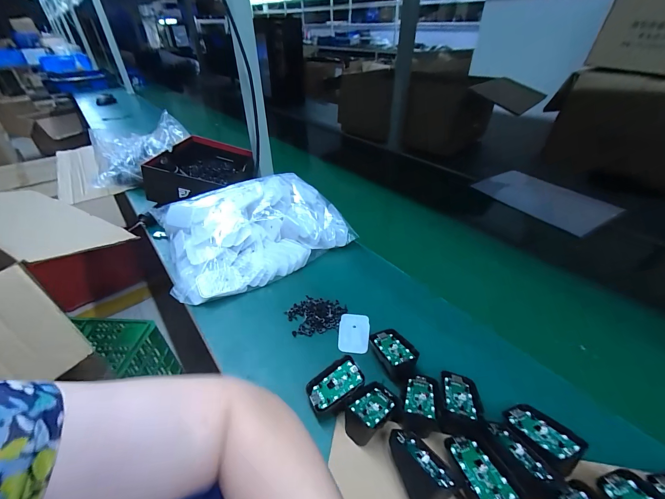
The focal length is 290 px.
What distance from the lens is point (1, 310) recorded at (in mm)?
435

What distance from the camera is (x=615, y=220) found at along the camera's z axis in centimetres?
106.4

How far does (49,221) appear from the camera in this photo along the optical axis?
0.902 meters

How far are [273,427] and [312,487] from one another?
54 mm

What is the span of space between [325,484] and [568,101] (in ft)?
4.976

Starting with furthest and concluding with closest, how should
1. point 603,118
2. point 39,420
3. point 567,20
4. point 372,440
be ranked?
point 567,20 > point 603,118 > point 372,440 > point 39,420

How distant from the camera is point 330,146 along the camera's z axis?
1359 millimetres

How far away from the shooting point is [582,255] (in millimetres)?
1131

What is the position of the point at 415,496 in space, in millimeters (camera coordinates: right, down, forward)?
(77, 230, 273)

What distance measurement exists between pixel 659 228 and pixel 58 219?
1.947 m

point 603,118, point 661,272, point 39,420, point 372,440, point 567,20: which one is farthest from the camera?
point 567,20

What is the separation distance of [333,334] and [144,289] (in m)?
1.471

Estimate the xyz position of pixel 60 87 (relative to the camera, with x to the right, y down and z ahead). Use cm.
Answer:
(-185.7, -110.2, 200.3)

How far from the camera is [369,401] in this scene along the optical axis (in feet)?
1.126

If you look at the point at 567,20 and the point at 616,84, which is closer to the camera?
the point at 616,84

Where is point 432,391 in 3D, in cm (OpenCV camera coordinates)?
(12.1, 17.2, 35.6)

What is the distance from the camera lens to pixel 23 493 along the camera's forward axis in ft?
0.502

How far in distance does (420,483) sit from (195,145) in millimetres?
866

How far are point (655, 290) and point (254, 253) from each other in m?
1.363

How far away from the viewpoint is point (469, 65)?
66.51 inches

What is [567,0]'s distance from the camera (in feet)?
4.104

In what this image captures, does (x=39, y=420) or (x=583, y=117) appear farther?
(x=583, y=117)

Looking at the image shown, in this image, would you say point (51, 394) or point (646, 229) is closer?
point (51, 394)
